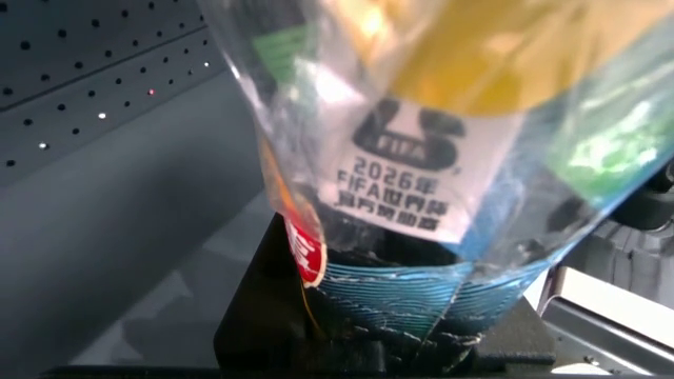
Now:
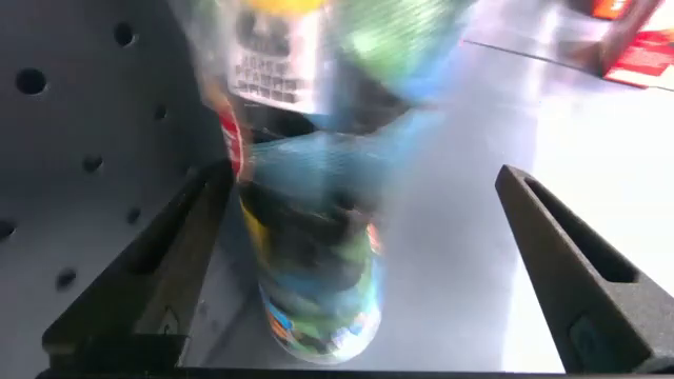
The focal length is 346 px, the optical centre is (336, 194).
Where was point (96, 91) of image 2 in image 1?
out of view
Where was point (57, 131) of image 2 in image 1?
out of view
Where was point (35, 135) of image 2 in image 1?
out of view
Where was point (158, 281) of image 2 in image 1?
on the gripper
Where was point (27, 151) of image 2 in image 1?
out of view
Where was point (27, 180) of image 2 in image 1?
out of view
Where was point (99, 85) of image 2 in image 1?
out of view
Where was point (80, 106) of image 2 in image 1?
out of view
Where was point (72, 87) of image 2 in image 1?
out of view
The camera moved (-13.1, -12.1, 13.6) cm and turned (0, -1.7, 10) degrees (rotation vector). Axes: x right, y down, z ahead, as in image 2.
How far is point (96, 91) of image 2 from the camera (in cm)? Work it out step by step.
Same point in image 1: out of view, so can't triangulate
Estimated depth ≈ 8.6 cm
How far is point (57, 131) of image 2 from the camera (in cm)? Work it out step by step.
Same point in image 1: out of view, so can't triangulate
Estimated depth ≈ 8.1 cm
